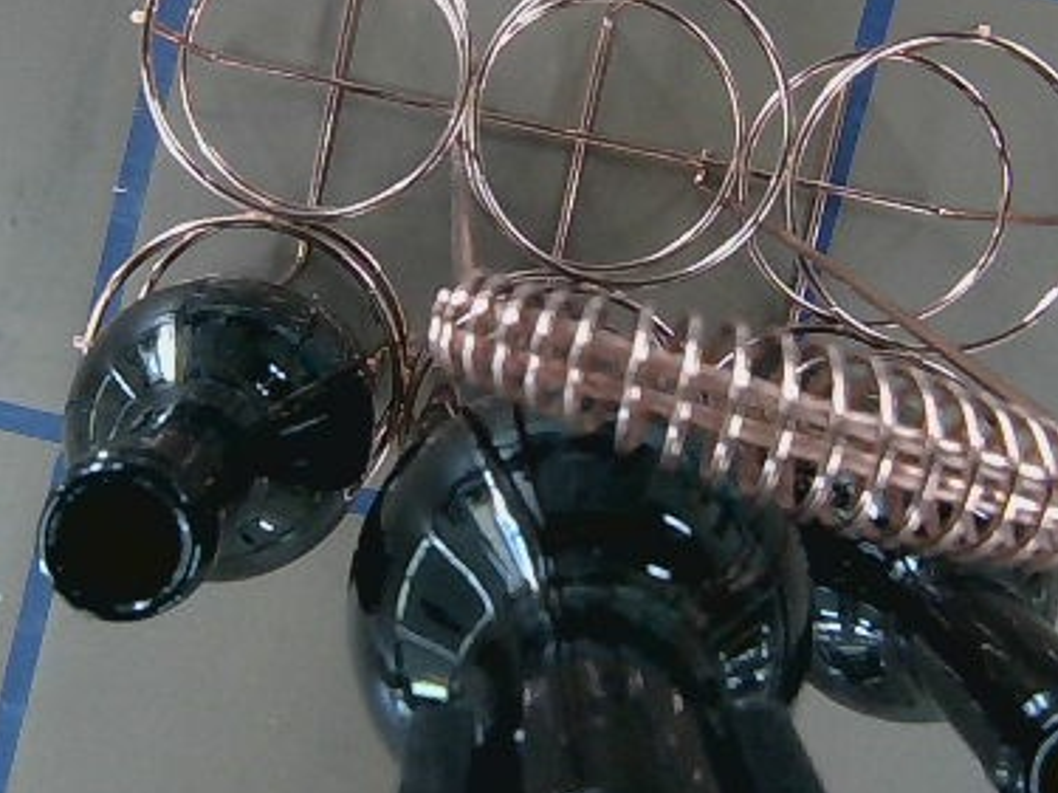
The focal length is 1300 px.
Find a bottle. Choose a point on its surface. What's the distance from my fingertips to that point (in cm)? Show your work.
Where the fingertips would meet: at (598, 787), depth ~ 16.0 cm
Bottle: at (221, 402), depth ~ 26.3 cm
Forward = object depth - fingertip depth = 26.3 - 16.0 = 10.3 cm
Right of the fingertips ~ -6.9 cm
Down from the fingertips ~ -3.9 cm
Distance = sqrt(forward**2 + right**2 + down**2) = sqrt(10.3**2 + (-6.9)**2 + (-3.9)**2) = 13.0 cm
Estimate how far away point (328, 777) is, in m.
0.476
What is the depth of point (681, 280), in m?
0.462
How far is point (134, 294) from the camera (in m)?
0.454
